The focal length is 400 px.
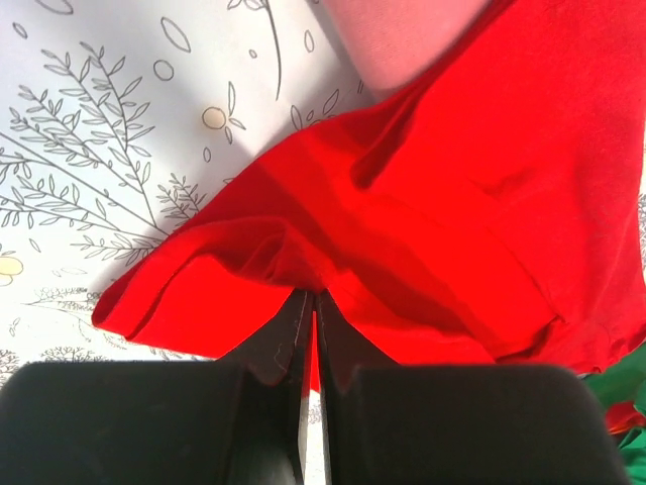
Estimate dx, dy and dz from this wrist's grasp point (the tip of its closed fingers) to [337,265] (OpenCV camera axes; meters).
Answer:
(0.013, -0.008, 0.062)

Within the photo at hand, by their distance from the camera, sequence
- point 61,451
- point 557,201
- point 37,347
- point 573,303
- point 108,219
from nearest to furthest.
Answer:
point 61,451 < point 108,219 < point 37,347 < point 557,201 < point 573,303

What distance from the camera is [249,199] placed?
0.164m

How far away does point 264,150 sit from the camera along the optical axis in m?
0.155

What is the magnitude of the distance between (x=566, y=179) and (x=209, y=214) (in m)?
0.190

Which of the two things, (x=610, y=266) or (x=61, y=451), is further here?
(x=610, y=266)

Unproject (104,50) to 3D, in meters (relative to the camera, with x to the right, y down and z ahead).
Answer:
(-0.062, -0.057, 0.114)

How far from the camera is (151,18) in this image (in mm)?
113

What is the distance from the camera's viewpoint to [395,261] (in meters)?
0.230

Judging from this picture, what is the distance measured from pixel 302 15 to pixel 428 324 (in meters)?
0.219

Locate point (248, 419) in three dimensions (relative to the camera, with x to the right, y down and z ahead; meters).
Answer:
(-0.006, 0.017, 0.038)

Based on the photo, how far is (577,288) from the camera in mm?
327

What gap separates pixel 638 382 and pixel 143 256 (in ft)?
2.287

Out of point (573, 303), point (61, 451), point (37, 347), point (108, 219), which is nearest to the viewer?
point (61, 451)

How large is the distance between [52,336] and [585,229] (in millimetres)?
317

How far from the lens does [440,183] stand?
155 millimetres

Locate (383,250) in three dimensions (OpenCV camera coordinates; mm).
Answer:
(38, 2, 221)

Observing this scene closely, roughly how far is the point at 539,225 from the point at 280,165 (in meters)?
0.182

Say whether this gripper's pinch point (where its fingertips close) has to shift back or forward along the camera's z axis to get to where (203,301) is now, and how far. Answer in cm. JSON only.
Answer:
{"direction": "forward", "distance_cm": 4.1}

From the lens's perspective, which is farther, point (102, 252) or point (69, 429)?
point (102, 252)

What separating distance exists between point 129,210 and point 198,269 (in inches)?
1.50

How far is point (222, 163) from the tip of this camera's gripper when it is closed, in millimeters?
60

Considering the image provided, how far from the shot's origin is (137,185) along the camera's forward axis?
146mm

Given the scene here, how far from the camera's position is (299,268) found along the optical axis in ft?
0.495

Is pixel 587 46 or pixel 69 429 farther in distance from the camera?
pixel 587 46

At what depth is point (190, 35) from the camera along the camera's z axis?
11.9cm

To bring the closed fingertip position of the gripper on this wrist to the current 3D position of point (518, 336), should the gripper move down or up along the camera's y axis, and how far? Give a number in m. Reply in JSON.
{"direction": "down", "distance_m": 0.066}
